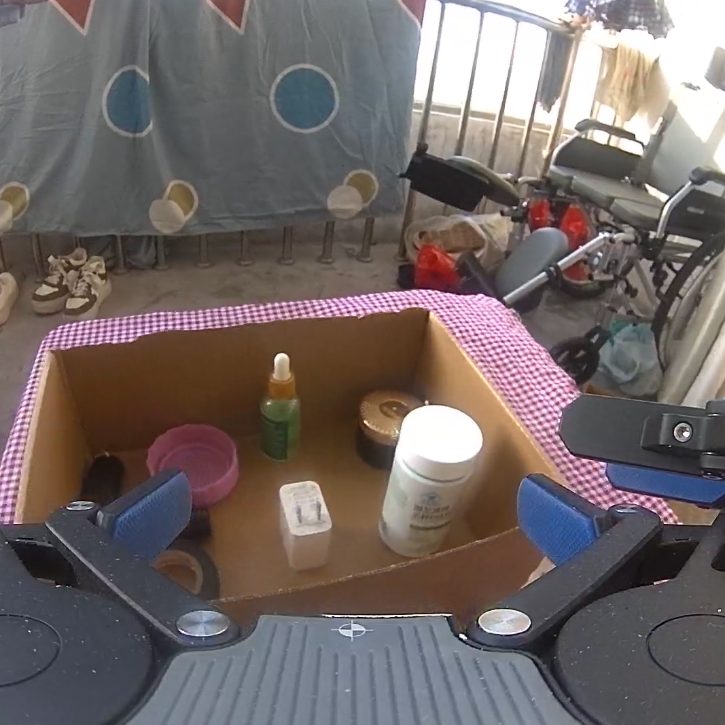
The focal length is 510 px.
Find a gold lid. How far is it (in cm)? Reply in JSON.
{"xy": [384, 429], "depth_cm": 38.0}
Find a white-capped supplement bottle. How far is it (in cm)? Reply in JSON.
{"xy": [431, 478], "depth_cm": 28.8}
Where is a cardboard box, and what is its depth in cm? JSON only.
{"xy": [461, 363], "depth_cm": 36.1}
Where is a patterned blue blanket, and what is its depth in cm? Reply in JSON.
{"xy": [149, 99], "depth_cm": 120.2}
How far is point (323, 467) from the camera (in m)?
0.393
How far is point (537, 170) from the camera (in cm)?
173.6
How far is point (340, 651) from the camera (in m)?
0.057
